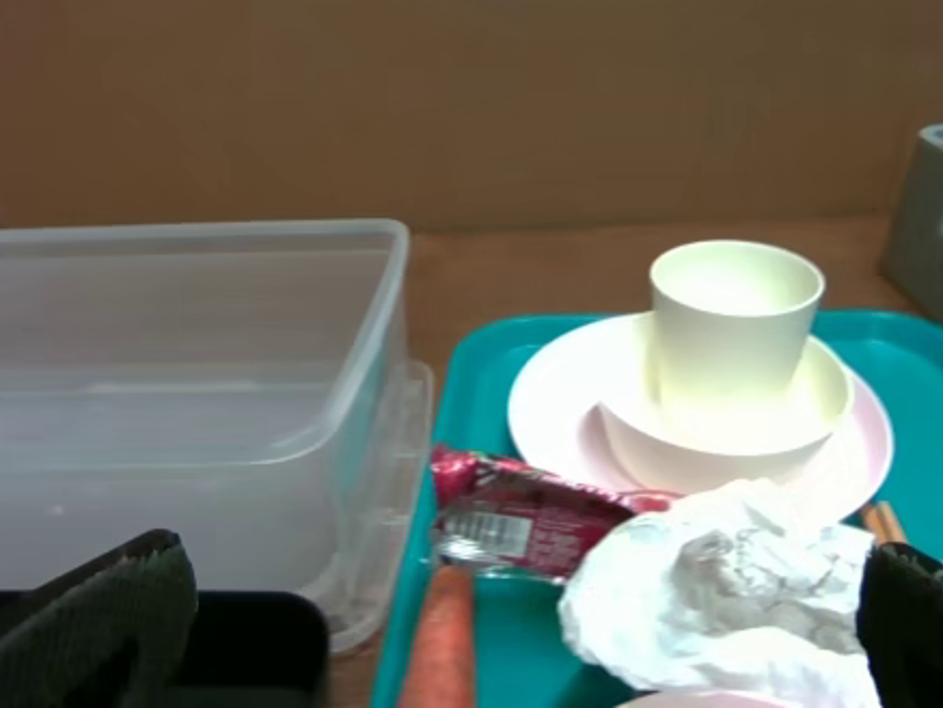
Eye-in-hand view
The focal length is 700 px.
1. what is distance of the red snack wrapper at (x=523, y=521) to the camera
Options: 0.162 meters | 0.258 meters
0.258 meters
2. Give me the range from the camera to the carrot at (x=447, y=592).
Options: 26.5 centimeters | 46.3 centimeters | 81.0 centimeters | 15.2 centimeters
26.5 centimeters
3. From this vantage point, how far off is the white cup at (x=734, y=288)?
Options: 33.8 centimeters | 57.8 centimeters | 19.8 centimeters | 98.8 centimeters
33.8 centimeters
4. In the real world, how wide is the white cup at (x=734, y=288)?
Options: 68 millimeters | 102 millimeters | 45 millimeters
68 millimeters
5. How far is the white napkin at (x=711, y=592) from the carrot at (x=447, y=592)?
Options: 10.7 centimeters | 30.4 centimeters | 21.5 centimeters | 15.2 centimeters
10.7 centimeters
